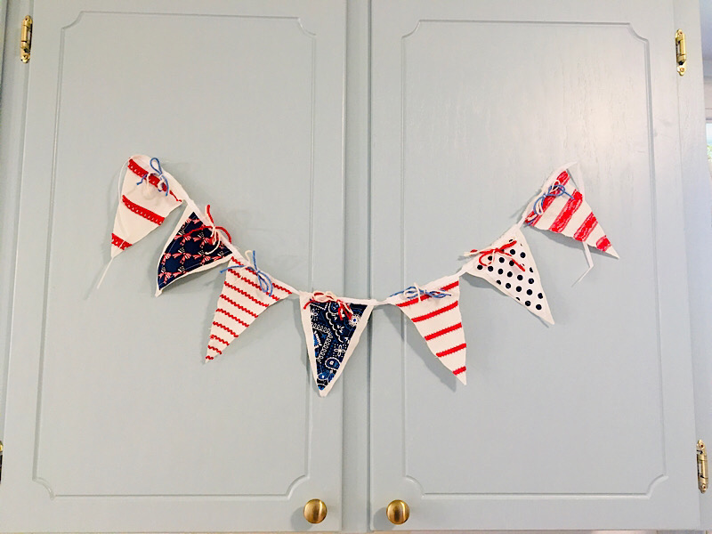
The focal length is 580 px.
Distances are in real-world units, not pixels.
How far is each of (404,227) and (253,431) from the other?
1.50 ft

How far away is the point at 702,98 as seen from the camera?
1143 mm

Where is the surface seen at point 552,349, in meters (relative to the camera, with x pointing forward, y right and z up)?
(1.07, 0.36, -0.15)

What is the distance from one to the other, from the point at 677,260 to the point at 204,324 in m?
0.88

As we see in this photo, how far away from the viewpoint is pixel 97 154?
42.8 inches

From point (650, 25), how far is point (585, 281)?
0.52 m

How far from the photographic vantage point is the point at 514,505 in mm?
1038

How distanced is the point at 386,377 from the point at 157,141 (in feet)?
2.00

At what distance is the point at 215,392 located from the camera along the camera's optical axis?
1.04 meters

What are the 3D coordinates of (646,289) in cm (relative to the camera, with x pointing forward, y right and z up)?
(109, 54, -4)

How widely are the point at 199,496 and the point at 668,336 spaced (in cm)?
89

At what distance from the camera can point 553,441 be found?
105 centimetres

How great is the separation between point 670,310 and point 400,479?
1.92 feet

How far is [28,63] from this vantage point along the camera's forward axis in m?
1.11

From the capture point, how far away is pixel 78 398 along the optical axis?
1.03 m

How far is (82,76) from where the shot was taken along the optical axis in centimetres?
110

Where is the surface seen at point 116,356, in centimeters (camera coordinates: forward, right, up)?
(105, -43, -16)

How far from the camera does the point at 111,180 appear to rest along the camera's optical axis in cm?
108
